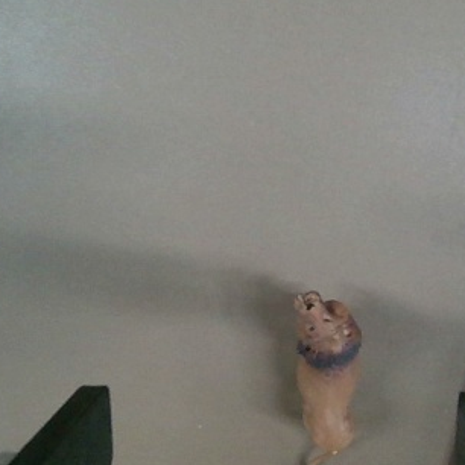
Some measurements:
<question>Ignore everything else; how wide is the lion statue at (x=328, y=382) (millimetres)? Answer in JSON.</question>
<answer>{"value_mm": 30}</answer>
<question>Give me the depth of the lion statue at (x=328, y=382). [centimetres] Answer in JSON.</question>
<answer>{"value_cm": 29.2}</answer>
